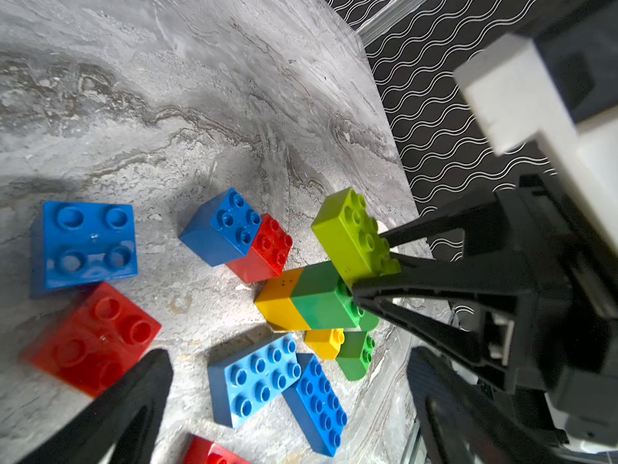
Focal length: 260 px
Question: Would a robot that believes the red square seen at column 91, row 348 is further right than the blue square brick seen at column 220, row 231 in this view be mistaken?
Answer: Yes

Question: Between the red square and the blue square brick seen at column 220, row 231, which has the larger pixel column number, counting from the image's left edge: the red square or the blue square brick seen at column 220, row 231?
Answer: The blue square brick

Question: If a vertical line through the gripper splits the frame and I delete the piece holding the green square brick seen at column 354, row 356, is it the left or right piece that gets deleted?
Answer: Right

Question: Raising the minimum range of a depth filter until one of the green square brick seen at column 354, row 356 or the red square is dropped, which goes first?
Answer: The red square

Question: If a depth cutoff kept only the closer of the blue square brick seen at column 220, row 231 and the green square brick seen at column 354, row 356, would the blue square brick seen at column 220, row 231 be kept?
Answer: Yes

